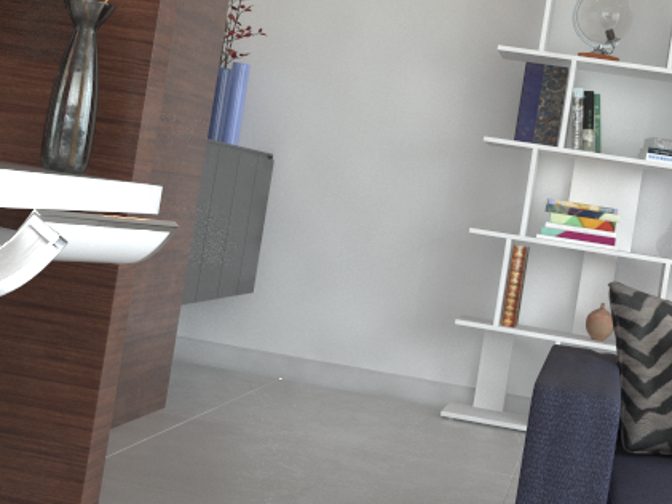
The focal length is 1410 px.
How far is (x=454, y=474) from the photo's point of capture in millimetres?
4362

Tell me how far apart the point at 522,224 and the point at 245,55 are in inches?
53.2

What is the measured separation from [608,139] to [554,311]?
28.7 inches

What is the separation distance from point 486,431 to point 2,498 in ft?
8.72

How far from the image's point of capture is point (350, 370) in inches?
230

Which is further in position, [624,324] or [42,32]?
[42,32]

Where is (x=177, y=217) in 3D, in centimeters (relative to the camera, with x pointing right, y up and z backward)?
(-51, 11, -457)

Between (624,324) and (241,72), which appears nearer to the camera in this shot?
(624,324)

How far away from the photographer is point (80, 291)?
2.93 metres

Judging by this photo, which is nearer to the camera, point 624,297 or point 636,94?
point 624,297

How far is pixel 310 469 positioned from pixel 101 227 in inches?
76.3

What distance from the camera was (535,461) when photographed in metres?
2.72

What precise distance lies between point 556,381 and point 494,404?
2.95 meters

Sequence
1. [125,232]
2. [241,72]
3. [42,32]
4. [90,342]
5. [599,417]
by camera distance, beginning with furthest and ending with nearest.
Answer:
[241,72] → [42,32] → [90,342] → [599,417] → [125,232]

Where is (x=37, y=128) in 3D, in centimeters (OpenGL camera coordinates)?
(-62, 26, -295)

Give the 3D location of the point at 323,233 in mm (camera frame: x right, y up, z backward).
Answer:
(-52, 78, -5858)

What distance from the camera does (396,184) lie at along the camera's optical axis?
19.0ft

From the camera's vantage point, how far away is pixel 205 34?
4.52 meters

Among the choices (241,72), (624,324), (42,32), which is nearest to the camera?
(624,324)

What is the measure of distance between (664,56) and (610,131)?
371 mm

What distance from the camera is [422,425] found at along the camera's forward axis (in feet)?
17.2

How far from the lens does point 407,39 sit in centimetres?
578

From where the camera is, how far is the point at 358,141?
19.1 feet
